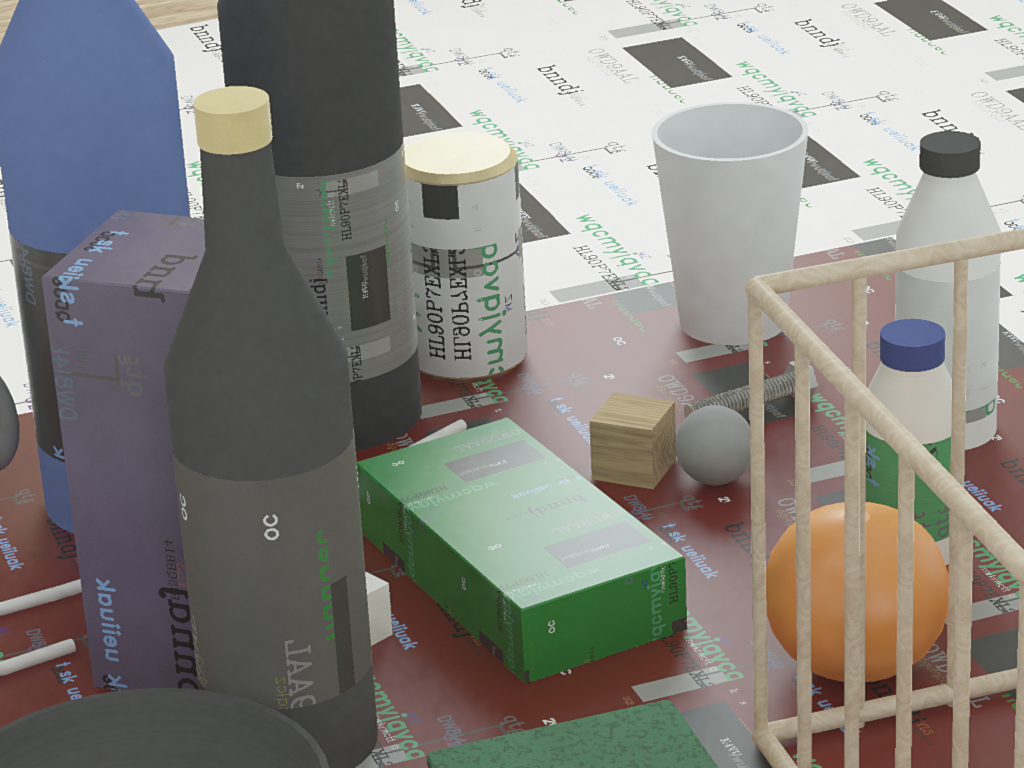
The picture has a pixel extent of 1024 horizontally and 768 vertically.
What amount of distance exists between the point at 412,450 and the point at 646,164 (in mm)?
2041

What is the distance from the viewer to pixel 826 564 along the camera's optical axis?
1.332m

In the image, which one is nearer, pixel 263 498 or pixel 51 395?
pixel 263 498

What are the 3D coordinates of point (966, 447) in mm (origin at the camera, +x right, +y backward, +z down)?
(231, -1560, 32)

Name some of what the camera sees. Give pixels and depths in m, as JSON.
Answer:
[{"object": "can", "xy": [466, 256], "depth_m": 1.618}, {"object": "block", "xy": [633, 440], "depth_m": 1.531}]

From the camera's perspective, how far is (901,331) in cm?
142.3

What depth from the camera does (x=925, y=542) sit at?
134.8 centimetres

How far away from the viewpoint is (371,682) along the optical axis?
4.366 feet

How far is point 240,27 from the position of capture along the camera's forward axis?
1.498 meters

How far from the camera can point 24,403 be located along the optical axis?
3043 mm

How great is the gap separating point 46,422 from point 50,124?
0.536ft

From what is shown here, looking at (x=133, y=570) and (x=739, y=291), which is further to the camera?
(x=739, y=291)

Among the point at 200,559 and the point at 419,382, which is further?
the point at 419,382

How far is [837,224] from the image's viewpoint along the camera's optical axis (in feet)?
10.951

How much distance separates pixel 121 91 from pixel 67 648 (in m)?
0.259

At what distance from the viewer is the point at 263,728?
1288 millimetres

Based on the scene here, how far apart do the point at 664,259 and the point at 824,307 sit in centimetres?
156.2

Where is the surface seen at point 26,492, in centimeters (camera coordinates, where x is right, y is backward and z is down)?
(-24.8, -156.8, 5.5)
